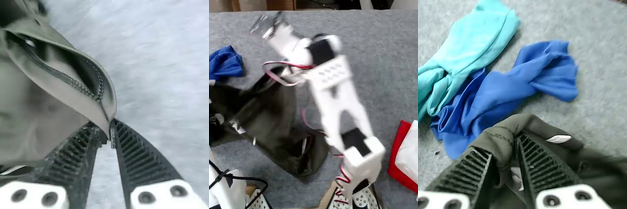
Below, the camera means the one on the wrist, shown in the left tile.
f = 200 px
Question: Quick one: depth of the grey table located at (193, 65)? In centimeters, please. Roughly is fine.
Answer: 29 cm

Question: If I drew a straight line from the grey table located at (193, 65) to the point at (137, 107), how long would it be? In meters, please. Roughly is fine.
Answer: 0.11 m

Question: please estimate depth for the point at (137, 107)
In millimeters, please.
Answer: 289 mm

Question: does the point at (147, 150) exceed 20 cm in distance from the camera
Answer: Nope

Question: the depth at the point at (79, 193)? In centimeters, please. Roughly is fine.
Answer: 9 cm

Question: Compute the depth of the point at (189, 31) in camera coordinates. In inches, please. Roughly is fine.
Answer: 11 in

